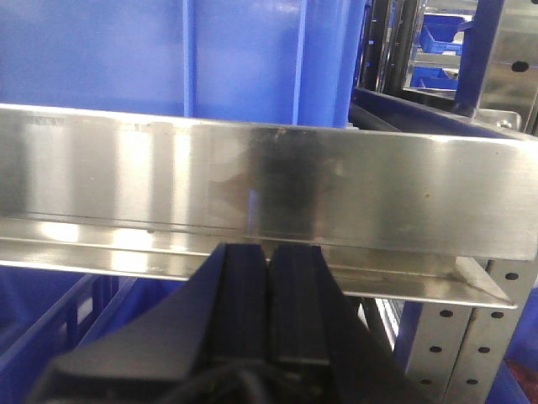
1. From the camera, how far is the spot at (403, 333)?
43.6 centimetres
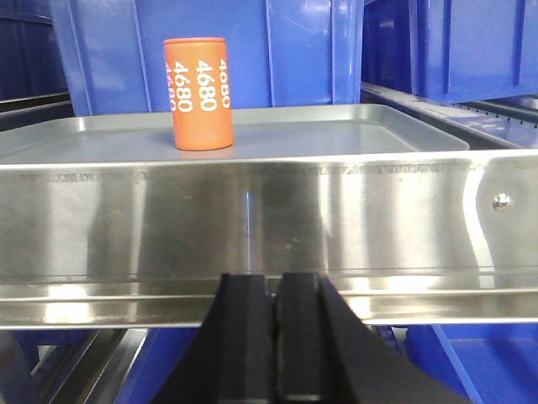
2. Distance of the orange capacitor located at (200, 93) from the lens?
30.6 centimetres
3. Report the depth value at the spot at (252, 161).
21.1 centimetres
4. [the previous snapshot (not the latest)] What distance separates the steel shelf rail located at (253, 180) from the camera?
22.8 centimetres
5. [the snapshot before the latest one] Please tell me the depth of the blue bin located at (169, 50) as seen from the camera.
24.2 centimetres
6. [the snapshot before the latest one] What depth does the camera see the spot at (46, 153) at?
23.5 centimetres
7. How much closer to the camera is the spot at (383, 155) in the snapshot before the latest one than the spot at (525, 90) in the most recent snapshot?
36.6 centimetres
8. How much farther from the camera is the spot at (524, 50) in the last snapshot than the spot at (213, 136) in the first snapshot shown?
33.2 centimetres
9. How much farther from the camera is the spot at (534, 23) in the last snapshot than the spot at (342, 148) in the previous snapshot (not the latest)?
32.3 centimetres
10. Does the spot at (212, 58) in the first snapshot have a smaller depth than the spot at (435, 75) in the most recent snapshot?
yes
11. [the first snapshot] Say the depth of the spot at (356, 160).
22.1 centimetres
